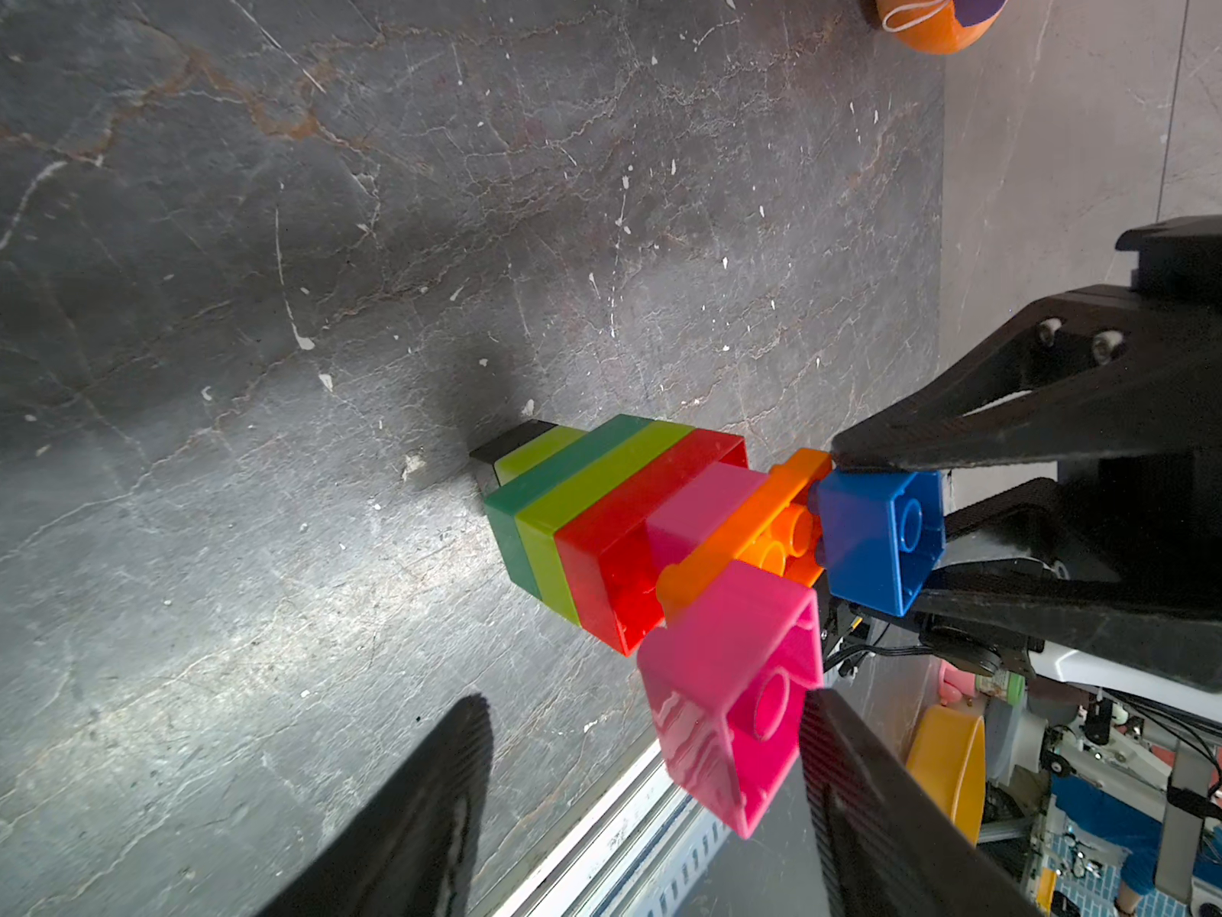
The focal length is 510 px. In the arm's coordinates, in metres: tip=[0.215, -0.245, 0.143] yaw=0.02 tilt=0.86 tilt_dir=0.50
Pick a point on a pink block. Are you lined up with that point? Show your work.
Pink block: at (733, 663)
Where the gripper would land, going straight down: (648, 729)
Gap right in the picture: about 0.001 m
Gap up in the picture: about 0.019 m
Picture right, in the arm's axes = (cos(yaw), sin(yaw)) = (cos(0.02), sin(0.02)) = (1.000, 0.020)
Picture up, in the arm's axes = (-sin(yaw), cos(yaw)) = (-0.020, 1.000)
Move = gap right * picture right + gap up * picture up = 0.001 * (1.000, 0.020) + 0.019 * (-0.020, 1.000) = (0.001, 0.019) m
New position = tip + move = (0.215, -0.245) + (0.001, 0.019) = (0.216, -0.226) m
Distance to move = sqrt(0.001^2 + 0.019^2) = 0.019 m
Lined up (within 0.02 m)? 0.019 < 0.02, so yes
